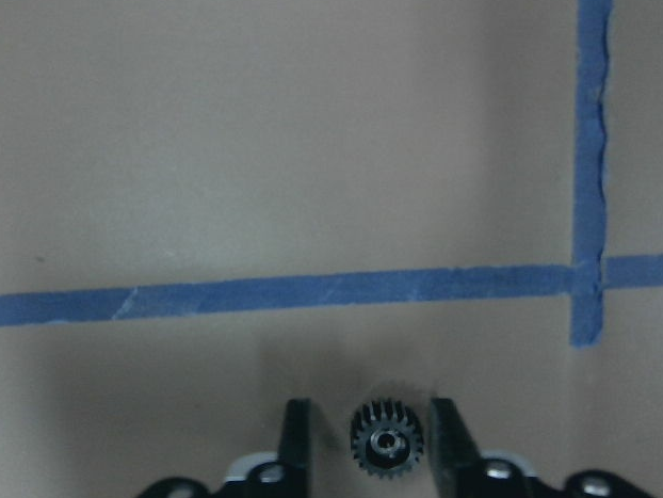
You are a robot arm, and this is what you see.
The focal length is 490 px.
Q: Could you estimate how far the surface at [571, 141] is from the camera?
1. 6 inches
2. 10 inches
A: 1. 6 inches
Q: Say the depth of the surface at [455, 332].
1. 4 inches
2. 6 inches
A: 2. 6 inches
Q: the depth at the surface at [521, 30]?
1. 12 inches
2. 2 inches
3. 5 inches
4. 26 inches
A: 3. 5 inches
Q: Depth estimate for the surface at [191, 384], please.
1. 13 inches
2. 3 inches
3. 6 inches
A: 3. 6 inches
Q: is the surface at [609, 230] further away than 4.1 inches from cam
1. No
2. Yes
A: 2. Yes
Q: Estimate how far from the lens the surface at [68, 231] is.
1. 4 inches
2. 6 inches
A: 2. 6 inches
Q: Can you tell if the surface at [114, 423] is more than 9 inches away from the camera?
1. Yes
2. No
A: 2. No
